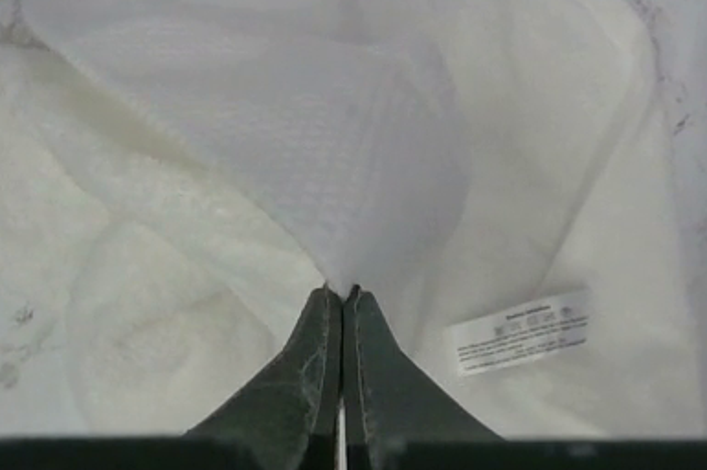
Do you know how wide the care label is, in metres? Around 0.027 metres.
Quick question, how long is the care label, in metres? Around 0.069 metres.
What's the range from the camera to the care label, in metres? Around 0.352 metres.
